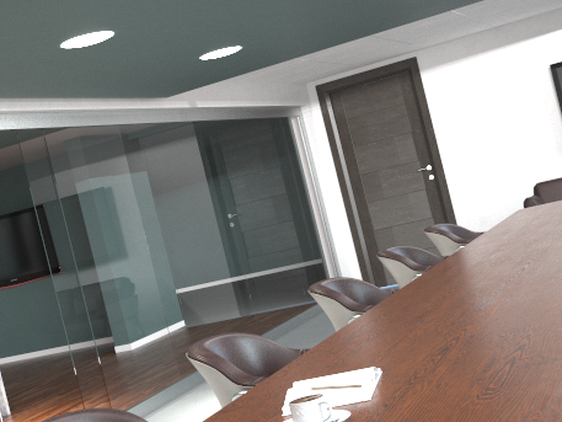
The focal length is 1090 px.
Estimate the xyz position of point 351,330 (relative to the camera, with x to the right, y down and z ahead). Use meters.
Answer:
(0.20, 0.35, 3.23)

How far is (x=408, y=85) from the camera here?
429 inches

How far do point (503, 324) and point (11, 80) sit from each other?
3.41 meters

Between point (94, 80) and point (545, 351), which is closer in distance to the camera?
point (545, 351)

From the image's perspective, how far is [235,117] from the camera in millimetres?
9364

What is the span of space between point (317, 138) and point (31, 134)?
5168 millimetres

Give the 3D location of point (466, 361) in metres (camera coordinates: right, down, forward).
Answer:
(0.39, 0.32, 2.35)

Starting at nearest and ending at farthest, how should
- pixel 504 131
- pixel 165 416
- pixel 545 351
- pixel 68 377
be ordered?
pixel 545 351, pixel 165 416, pixel 68 377, pixel 504 131

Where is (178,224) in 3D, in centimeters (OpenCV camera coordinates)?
(-74, 10, 789)

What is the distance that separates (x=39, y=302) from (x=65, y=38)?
817 centimetres

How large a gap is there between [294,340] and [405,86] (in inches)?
129

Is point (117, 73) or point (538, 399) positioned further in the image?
point (117, 73)

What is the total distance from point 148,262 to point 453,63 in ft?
15.0

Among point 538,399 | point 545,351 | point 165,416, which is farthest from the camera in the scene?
point 165,416

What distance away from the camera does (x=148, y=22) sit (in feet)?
15.9

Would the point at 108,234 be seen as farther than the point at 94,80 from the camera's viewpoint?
Yes

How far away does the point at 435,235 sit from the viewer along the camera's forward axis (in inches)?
250

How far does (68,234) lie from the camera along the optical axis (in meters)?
6.44

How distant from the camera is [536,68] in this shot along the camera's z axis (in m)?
10.5

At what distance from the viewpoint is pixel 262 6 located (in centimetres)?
523

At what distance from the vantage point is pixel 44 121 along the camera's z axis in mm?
6438

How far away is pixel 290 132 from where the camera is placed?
1069 centimetres

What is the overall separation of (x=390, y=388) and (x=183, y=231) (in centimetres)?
579
